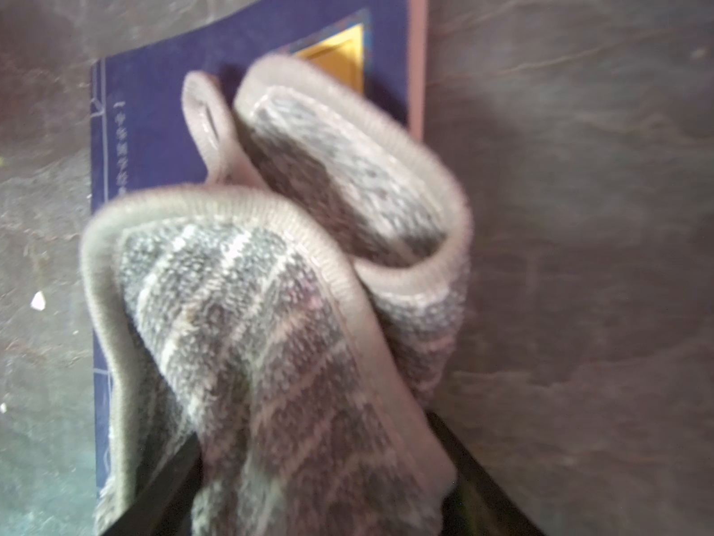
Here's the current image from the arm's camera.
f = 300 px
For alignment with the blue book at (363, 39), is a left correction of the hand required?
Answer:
No
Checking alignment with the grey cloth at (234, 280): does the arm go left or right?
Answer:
Left
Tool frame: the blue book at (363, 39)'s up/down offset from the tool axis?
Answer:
102 millimeters up
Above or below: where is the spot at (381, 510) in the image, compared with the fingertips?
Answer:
Below
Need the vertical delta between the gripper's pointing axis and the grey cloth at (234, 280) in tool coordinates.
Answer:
54 millimeters up
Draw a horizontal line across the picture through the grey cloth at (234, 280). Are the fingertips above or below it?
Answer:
Below
